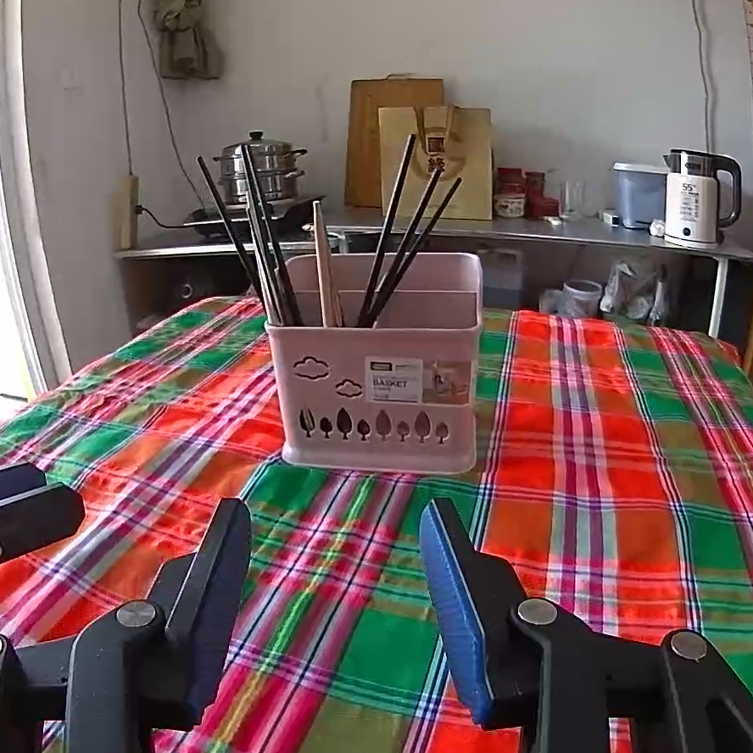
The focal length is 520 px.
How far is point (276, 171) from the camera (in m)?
1.464
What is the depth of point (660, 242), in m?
1.072
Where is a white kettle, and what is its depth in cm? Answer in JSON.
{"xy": [695, 220], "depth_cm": 98.0}
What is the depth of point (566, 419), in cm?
41.6
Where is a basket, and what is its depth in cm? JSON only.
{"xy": [384, 397], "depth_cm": 35.7}
